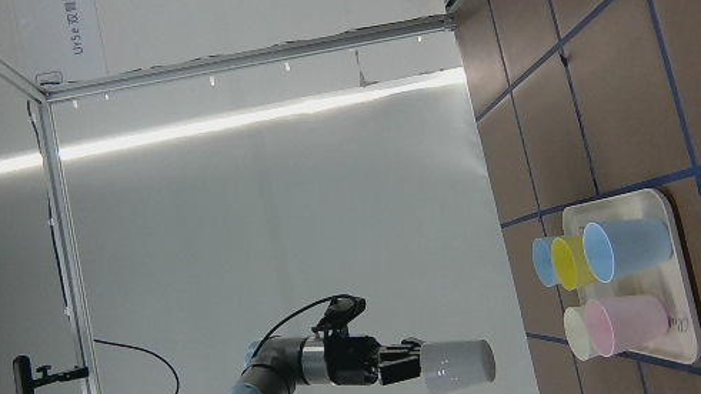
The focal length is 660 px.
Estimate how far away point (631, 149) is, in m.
0.860
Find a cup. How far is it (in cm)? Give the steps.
Location: (623, 247)
Edges: (625, 220), (630, 274)
Span in pixels = √((630 − 625)² + (274 − 220)²) = 54 px
Physical span ≈ 6.7 cm
Depth = focal length × physical span / span in pixels = 660 × 6.7 / 54 = 81.9 cm
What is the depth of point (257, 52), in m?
1.443
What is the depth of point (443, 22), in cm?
149.2
